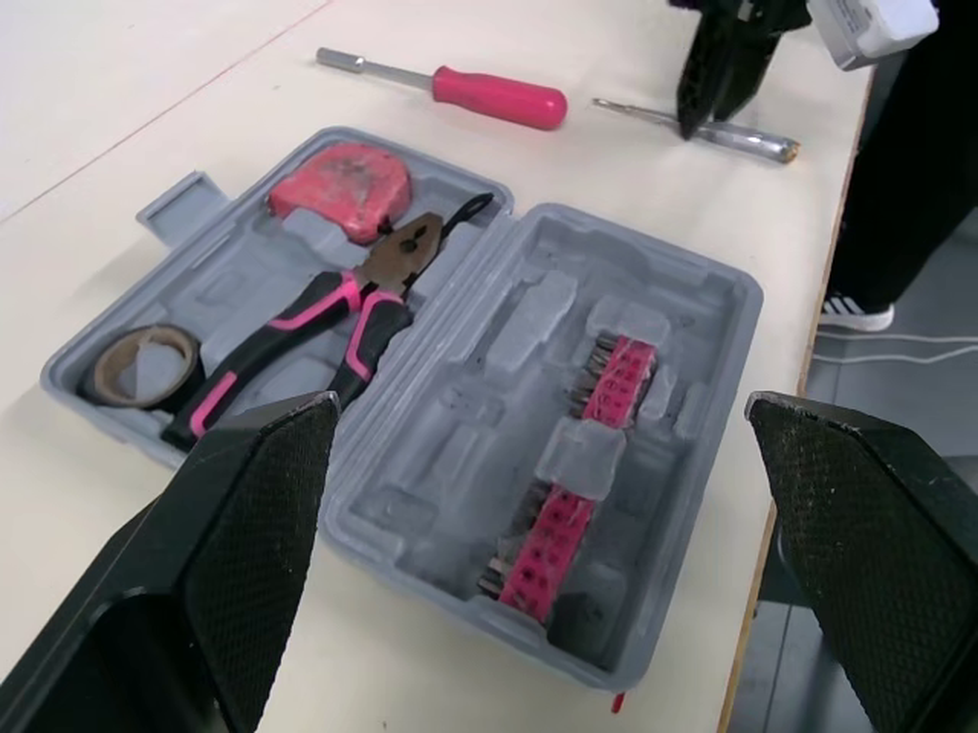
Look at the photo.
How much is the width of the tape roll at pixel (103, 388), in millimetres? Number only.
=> 44
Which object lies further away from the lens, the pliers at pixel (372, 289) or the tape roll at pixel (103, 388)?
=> pliers
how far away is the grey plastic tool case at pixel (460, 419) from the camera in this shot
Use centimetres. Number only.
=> 24.5
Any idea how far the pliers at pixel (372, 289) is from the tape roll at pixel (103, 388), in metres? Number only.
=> 0.116
